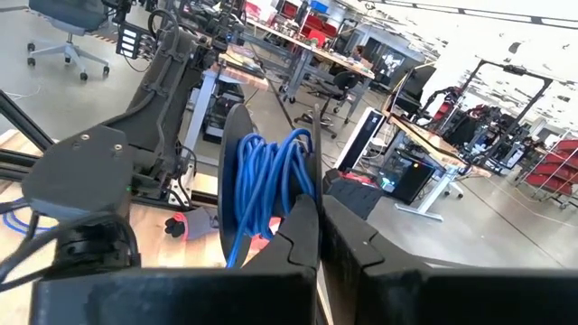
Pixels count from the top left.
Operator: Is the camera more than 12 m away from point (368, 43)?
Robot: no
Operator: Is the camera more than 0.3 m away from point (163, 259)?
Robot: yes
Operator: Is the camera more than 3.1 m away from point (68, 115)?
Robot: no
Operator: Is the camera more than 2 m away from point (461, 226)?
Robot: yes
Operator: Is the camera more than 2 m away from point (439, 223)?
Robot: yes
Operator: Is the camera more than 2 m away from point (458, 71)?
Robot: yes
